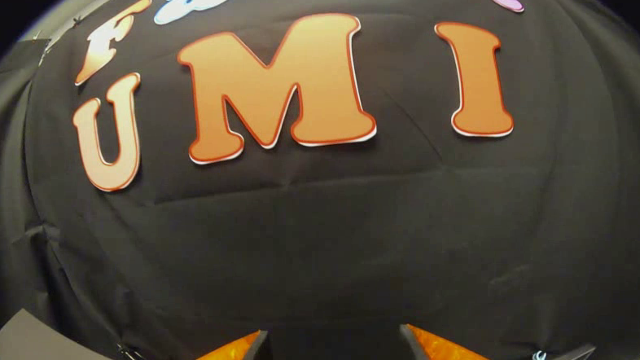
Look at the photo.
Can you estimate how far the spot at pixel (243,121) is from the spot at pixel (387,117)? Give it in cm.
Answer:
about 26.9 cm
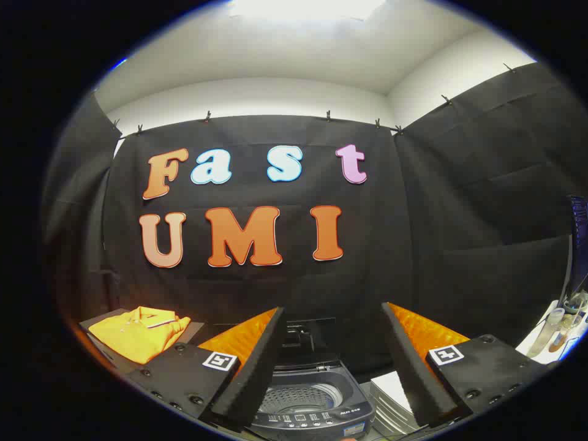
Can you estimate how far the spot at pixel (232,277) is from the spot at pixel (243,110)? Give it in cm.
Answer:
about 124.2 cm
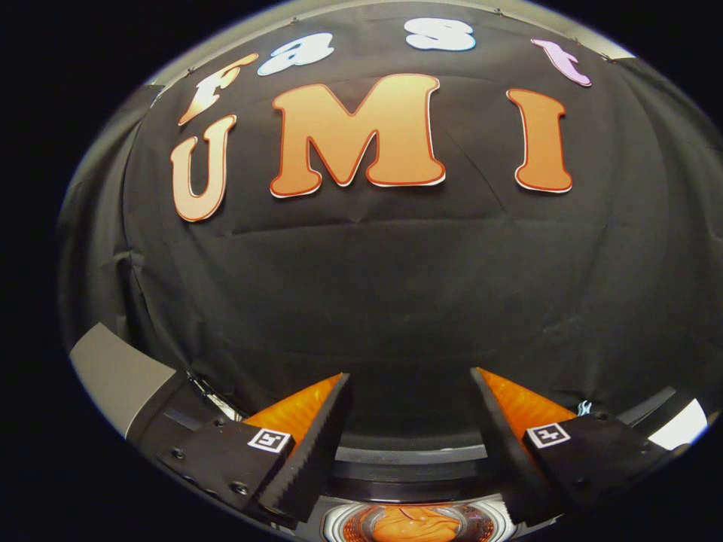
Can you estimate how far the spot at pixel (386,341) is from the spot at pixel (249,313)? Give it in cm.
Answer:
about 40.4 cm
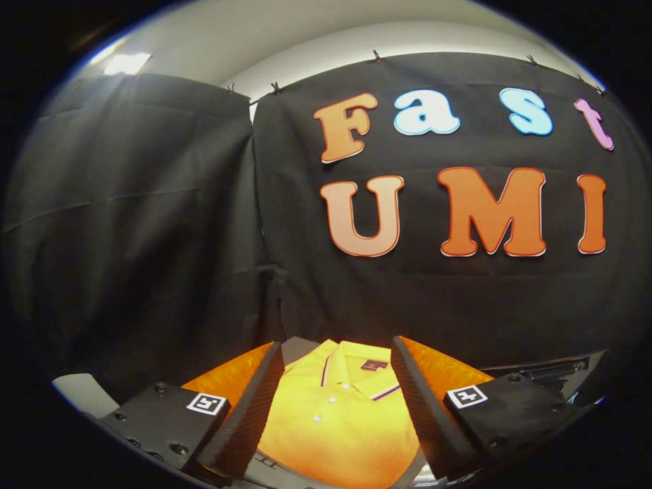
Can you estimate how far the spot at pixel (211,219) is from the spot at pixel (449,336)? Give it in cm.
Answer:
about 101.0 cm
